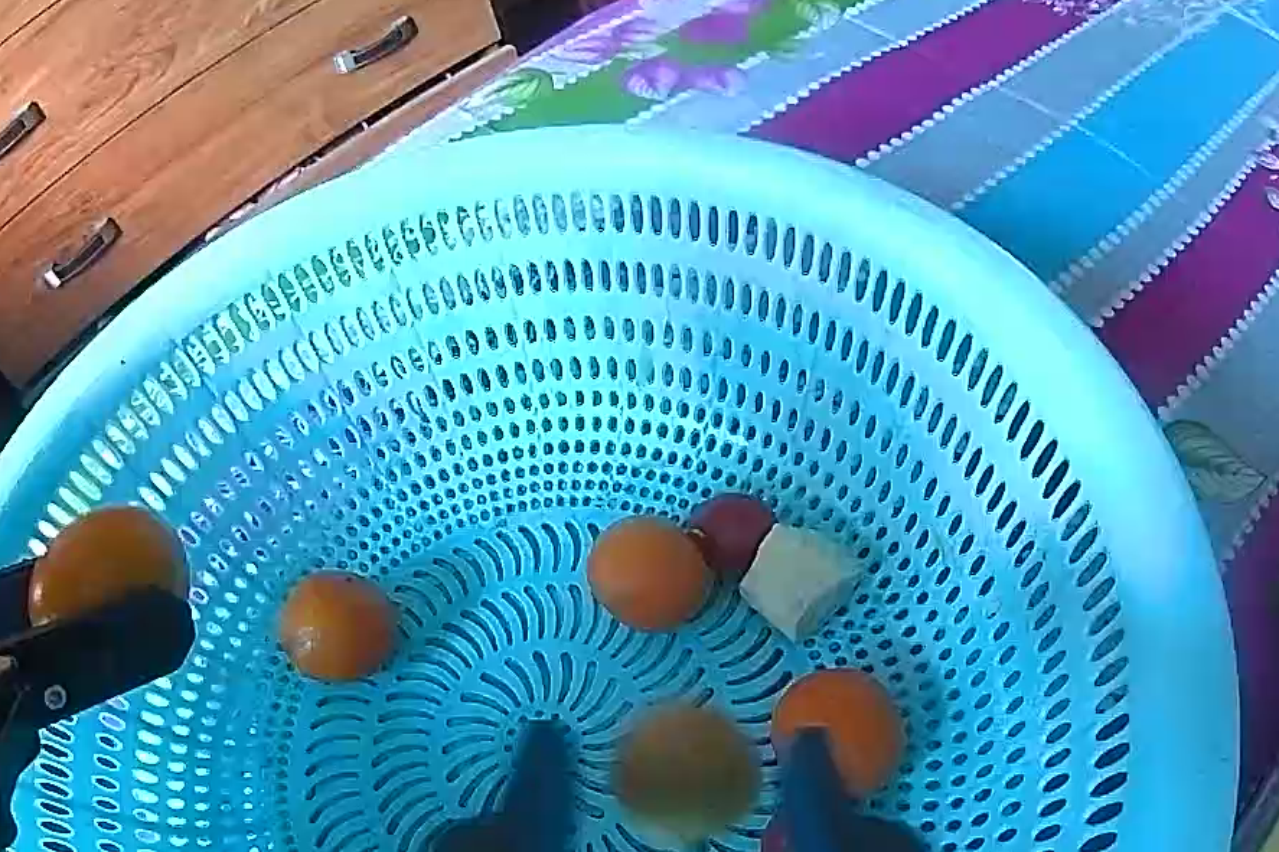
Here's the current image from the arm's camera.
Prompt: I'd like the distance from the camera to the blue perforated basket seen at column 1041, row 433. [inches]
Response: 8.6 inches

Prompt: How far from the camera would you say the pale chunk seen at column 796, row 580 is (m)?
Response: 0.274 meters

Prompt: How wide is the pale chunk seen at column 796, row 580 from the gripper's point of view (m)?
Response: 0.031 meters

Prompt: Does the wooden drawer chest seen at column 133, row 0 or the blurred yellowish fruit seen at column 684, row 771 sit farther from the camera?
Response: the wooden drawer chest

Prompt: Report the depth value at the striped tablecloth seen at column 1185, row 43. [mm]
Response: 446 millimeters

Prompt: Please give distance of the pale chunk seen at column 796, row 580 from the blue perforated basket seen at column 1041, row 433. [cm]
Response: 9.1 centimeters

